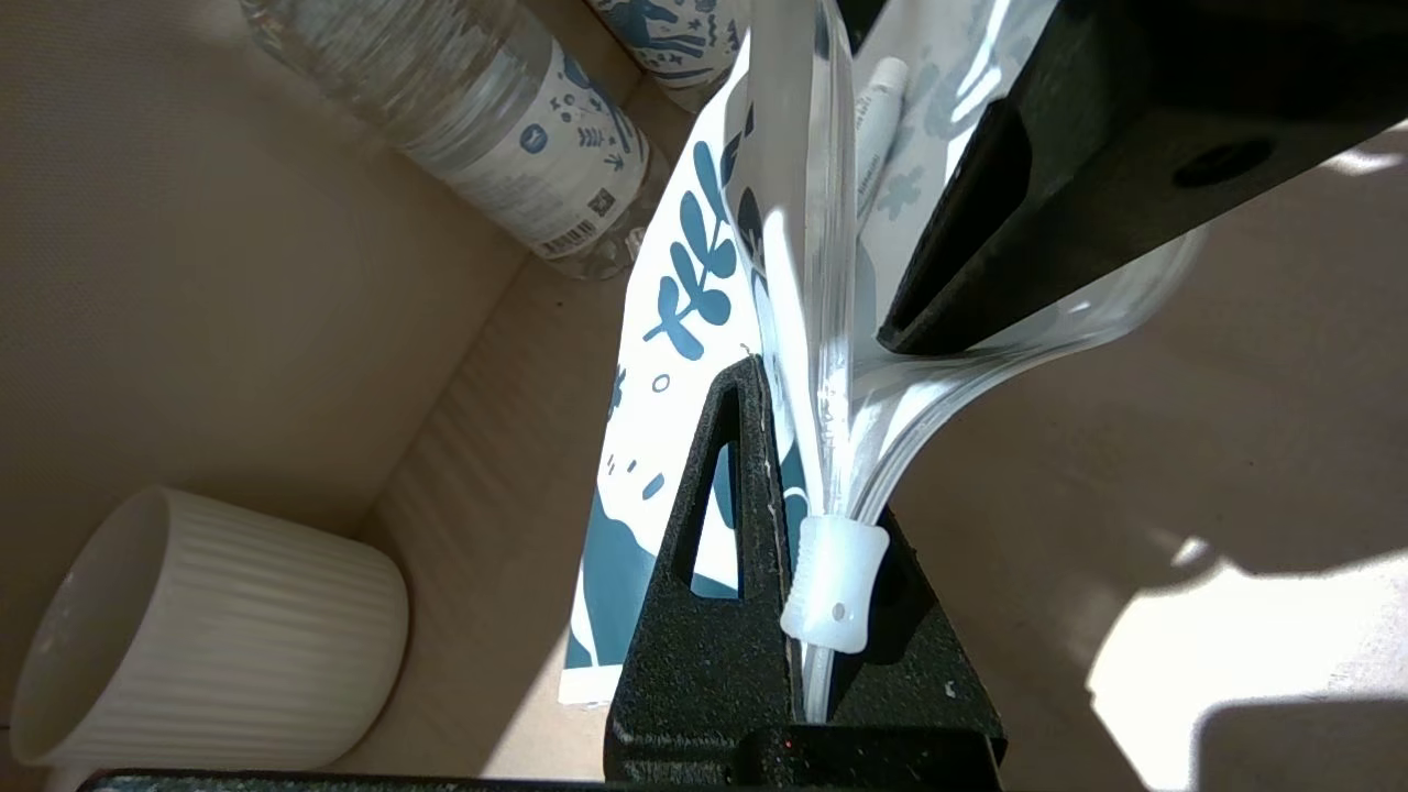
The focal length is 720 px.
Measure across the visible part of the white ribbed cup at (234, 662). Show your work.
Real span ≈ 13.8 cm
Edge pixels: (48, 612), (383, 702)
Span in pixels = √((383 - 48)² + (702 - 612)²) = 347 px
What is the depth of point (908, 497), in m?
0.202
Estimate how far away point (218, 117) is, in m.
0.263
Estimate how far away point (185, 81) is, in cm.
25.3
